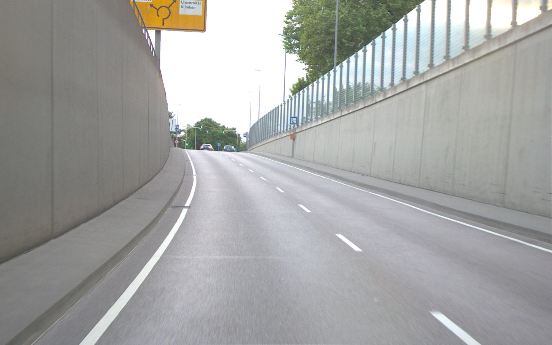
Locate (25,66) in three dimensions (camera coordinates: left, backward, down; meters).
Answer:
(3.06, -12.13, -1.25)

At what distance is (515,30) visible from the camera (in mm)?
26339

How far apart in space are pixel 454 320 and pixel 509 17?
19.2 m

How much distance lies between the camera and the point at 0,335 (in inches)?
293

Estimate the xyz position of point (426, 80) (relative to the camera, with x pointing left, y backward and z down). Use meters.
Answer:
(-5.61, -36.21, -3.22)

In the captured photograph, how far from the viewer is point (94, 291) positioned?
10768 millimetres

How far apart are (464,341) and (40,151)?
22.1 ft

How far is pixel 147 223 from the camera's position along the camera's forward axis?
1859 cm

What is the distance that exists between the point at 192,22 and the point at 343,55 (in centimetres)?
2067

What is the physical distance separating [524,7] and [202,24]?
20526mm

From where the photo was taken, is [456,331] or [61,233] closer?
[456,331]

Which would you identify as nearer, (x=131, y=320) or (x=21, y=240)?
(x=131, y=320)

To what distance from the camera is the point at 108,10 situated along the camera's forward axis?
19.7 m

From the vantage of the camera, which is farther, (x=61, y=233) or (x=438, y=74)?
(x=438, y=74)

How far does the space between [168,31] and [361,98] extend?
1317 cm

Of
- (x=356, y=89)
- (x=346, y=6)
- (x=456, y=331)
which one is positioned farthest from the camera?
(x=346, y=6)

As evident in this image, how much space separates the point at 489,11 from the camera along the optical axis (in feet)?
94.6

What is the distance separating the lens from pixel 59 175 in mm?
14351

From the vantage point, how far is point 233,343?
27.0 feet

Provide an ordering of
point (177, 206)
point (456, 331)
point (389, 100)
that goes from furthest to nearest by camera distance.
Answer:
point (389, 100), point (177, 206), point (456, 331)

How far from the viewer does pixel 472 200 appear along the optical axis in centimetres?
2833

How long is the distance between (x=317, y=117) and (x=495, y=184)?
43531 mm

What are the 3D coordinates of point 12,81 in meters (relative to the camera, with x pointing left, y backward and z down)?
(3.02, -11.38, -1.00)
